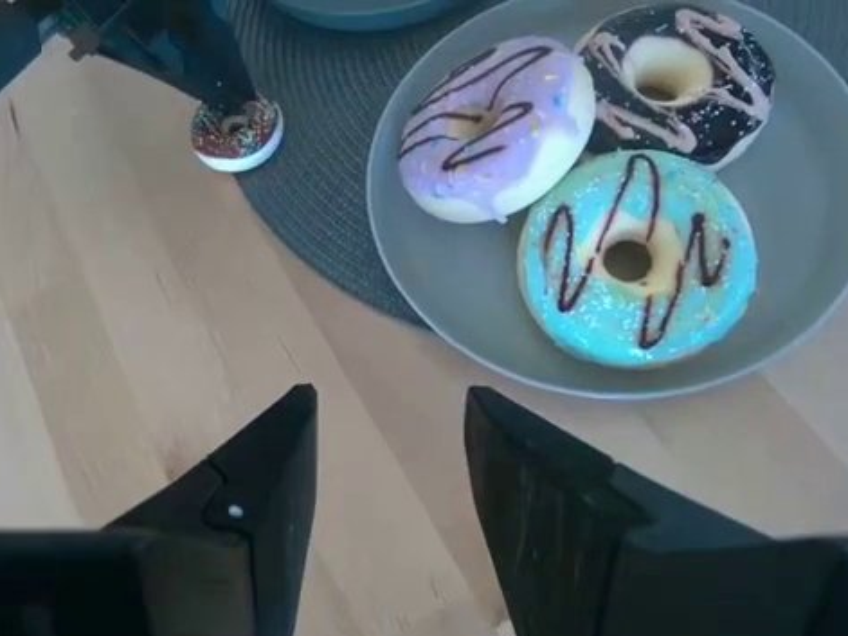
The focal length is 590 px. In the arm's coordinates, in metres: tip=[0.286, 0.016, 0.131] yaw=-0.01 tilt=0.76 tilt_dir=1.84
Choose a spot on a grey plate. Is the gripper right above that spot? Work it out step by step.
Grey plate: pixel (802, 181)
Going straight down, the gripper lands at: (456, 492)
Offset right in the picture ≈ 0.147 m
Offset up in the picture ≈ 0.117 m
Picture right, in the arm's axes = (cos(yaw), sin(yaw)) = (cos(-0.01), sin(-0.01)) = (1.000, -0.010)
Picture up, in the arm's axes = (-sin(yaw), cos(yaw)) = (0.010, 1.000)
Move = offset right × picture right + offset up × picture up = 0.147 × (1.000, -0.010) + 0.117 × (0.010, 1.000) = (0.148, 0.116) m
New position = tip + move = (0.286, 0.016) + (0.148, 0.116) = (0.434, 0.132) m
Length of the move = √(0.148² + 0.116²) = 0.188 m
Lined up (within 0.02 m)? 0.188 ≥ 0.02, so no
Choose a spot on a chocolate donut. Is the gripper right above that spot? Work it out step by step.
Chocolate donut: pixel (677, 63)
Going straight down, the gripper lands at: (456, 492)
Offset right in the picture ≈ 0.104 m
Offset up in the picture ≈ 0.167 m
Picture right, in the arm's axes = (cos(yaw), sin(yaw)) = (cos(-0.01), sin(-0.01)) = (1.000, -0.010)
Picture up, in the arm's axes = (-sin(yaw), cos(yaw)) = (0.010, 1.000)
Move = offset right × picture right + offset up × picture up = 0.104 × (1.000, -0.010) + 0.167 × (0.010, 1.000) = (0.106, 0.166) m
New position = tip + move = (0.286, 0.016) + (0.106, 0.166) = (0.392, 0.182) m
Length of the move = √(0.106² + 0.166²) = 0.197 m
Lined up (within 0.02 m)? 0.197 ≥ 0.02, so no
